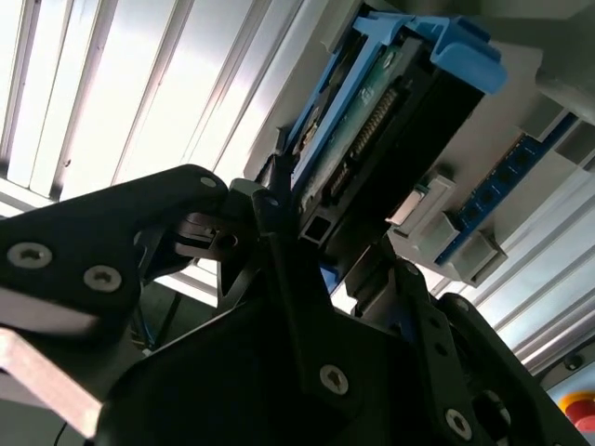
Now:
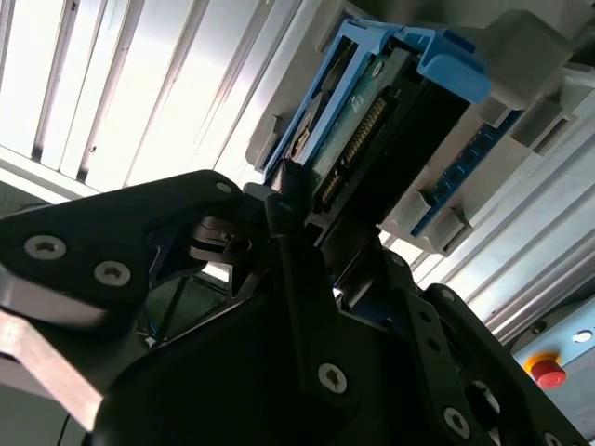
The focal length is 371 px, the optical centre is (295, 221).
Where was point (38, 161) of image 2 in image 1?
[4, 177]
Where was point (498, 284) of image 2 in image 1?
[528, 313]
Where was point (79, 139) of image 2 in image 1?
[50, 152]
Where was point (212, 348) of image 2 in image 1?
on the gripper
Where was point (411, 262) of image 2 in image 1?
[430, 286]
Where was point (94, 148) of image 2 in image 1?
[69, 161]
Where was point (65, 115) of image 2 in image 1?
[33, 125]
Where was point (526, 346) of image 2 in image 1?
[560, 383]
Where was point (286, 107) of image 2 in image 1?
[290, 116]
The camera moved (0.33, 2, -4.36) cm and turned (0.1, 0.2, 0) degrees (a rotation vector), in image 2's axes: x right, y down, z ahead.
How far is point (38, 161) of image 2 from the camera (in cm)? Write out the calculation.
In image 1: (4, 177)
Lens distortion: small
Without the rotation = (4, 177) rotated by (-0.1, -0.2, 0) degrees = (2, 178)
Disparity in x = 2 - 38 = -36 px
Pixels from centre = 2 - 295 = -293 px
Depth = (focal length * move right - pixels from centre * move ahead) / disparity = (371 * 0.33 - (-293) * (-4.36)) / (-36) = (122.43 - 1277.48) / (-36) = -1155.05 / (-36) = 32.1 cm
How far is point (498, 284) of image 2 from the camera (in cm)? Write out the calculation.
In image 1: (528, 313)
Lens distortion: small
Without the rotation = (528, 313) rotated by (-0.1, -0.2, 0) degrees = (526, 313)
Disparity in y = 313 - 284 = 29 px
Pixels from centre = 313 - 221 = 92 px
Depth = (focal length * move down - pixels from centre * move ahead) / disparity = (371 * 2 - 92 * (-4.36)) / 29 = (742 - (-401.12)) / 29 = 1143.12 / 29 = 39.4 cm
